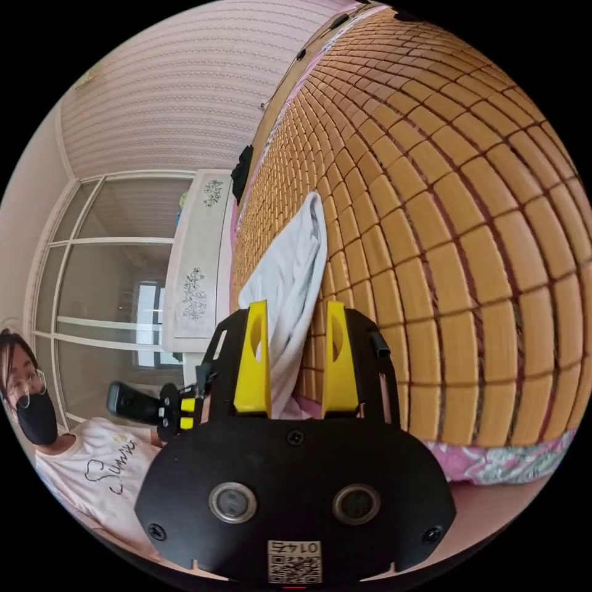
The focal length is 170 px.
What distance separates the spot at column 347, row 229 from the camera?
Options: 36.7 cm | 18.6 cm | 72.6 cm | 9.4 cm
18.6 cm
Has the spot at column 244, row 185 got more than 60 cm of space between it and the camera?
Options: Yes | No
Yes
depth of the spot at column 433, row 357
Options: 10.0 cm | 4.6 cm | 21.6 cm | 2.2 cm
10.0 cm
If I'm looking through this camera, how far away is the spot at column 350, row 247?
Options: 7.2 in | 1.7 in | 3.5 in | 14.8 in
7.2 in
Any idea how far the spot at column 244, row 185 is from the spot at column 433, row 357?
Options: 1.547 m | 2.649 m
1.547 m
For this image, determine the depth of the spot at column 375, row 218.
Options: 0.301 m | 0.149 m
0.149 m
